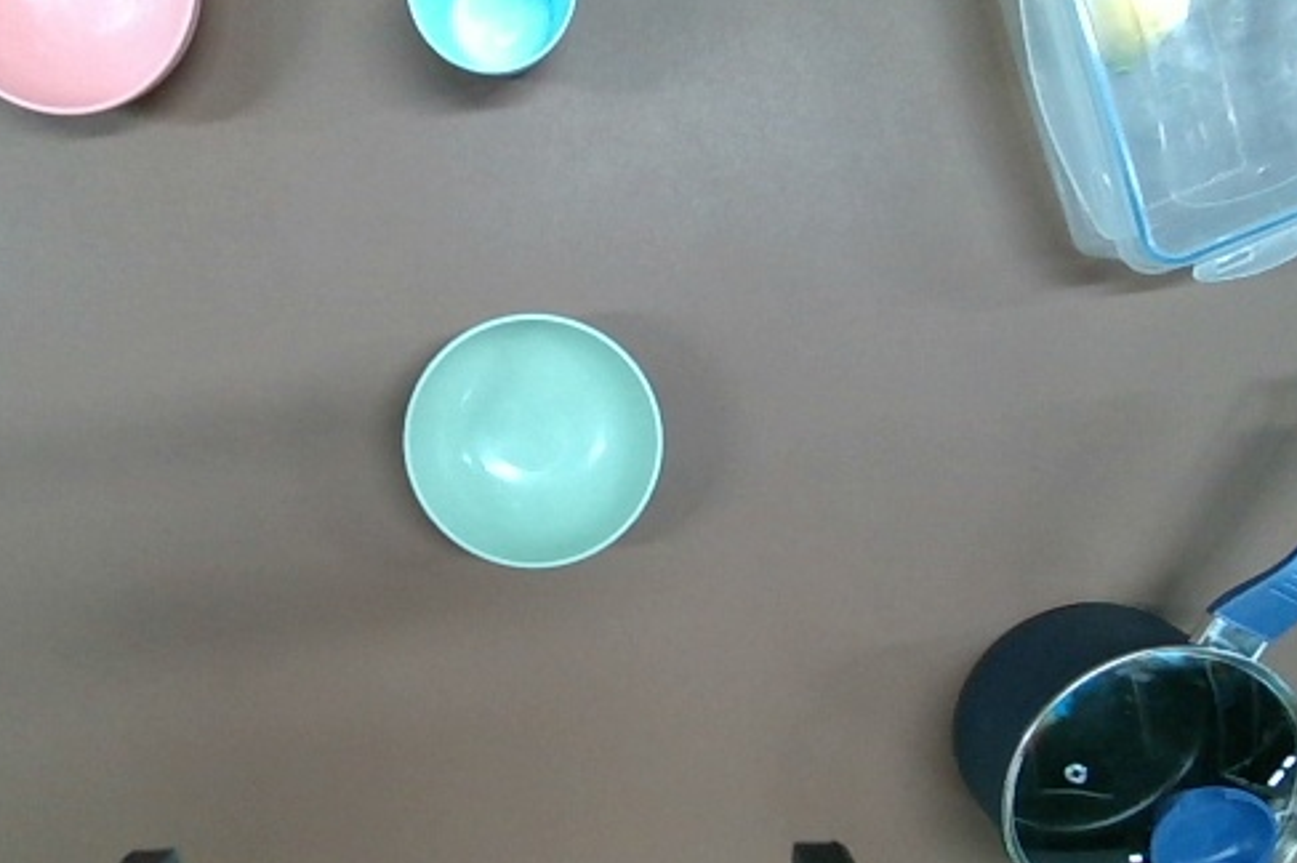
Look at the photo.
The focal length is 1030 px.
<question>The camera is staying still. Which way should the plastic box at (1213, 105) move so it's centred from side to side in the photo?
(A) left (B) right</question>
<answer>A</answer>
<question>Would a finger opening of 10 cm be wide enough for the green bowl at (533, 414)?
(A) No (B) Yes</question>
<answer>A</answer>
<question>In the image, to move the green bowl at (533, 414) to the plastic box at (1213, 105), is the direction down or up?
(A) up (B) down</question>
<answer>A</answer>
